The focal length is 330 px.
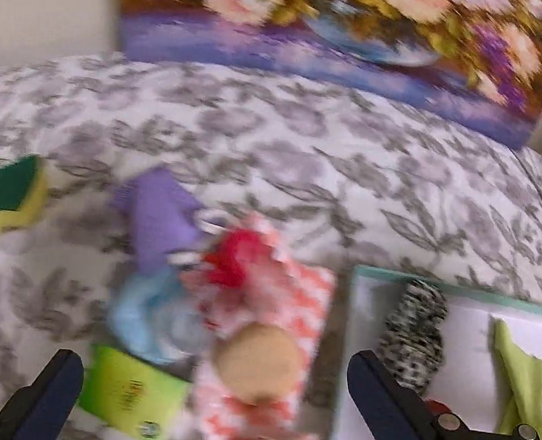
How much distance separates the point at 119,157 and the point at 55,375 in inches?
9.85

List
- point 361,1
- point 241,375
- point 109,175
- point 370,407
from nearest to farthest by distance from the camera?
point 370,407 → point 241,375 → point 109,175 → point 361,1

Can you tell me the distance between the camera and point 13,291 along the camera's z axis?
0.657 feet

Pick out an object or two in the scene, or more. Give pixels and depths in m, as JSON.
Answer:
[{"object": "tan round puff", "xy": [257, 364], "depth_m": 0.170}, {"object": "purple cloth", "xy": [156, 216], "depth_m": 0.211}, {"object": "pink checked cloth", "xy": [284, 279], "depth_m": 0.186}]

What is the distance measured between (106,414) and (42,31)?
549 mm

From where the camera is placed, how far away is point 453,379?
8.27 inches

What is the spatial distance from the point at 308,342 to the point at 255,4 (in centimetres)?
35.2

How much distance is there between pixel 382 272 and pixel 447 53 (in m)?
0.303

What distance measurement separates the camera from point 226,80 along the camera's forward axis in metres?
0.364

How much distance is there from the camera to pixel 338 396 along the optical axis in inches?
7.46

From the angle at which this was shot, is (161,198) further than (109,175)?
No

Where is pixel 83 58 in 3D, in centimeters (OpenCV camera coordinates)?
(-26.2, -25.4, 38.5)

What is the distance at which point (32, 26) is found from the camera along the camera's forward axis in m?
0.354

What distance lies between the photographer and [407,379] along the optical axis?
0.537 ft

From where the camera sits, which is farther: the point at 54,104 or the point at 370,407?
the point at 54,104

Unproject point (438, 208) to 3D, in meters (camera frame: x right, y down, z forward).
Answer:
(0.170, -0.016, 0.299)

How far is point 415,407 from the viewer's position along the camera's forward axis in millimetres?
75

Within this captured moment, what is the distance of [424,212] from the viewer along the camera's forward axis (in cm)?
29.4
